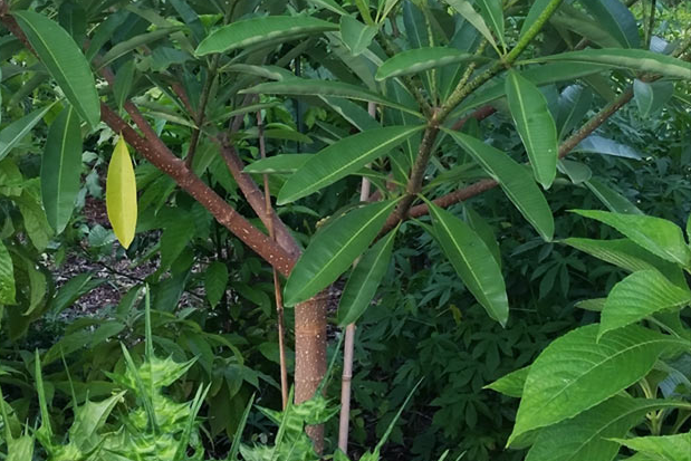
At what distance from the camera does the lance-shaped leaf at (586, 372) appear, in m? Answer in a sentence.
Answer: The z-distance from the camera to the lance-shaped leaf at (586, 372) is 1.69 metres.
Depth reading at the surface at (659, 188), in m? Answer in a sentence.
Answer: Judging by eye, the surface at (659, 188) is 2.64 metres from the camera.
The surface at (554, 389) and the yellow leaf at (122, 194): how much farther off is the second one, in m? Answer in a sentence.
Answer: The additional distance from the camera to the yellow leaf at (122, 194), beyond the surface at (554, 389), is 0.28 metres.
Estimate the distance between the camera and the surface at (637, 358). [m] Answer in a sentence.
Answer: The surface at (637, 358) appears at a camera distance of 1.73 metres.
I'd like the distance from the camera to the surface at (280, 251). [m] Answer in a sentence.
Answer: Relative to the camera, the surface at (280, 251) sits at a depth of 2.05 metres.
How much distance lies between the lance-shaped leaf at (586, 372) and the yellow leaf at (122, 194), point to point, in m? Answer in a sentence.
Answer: The Euclidean distance from the lance-shaped leaf at (586, 372) to the yellow leaf at (122, 194) measures 0.59 metres.
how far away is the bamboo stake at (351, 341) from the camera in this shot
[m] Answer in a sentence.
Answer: The scene depth at the bamboo stake at (351, 341) is 2.12 metres.
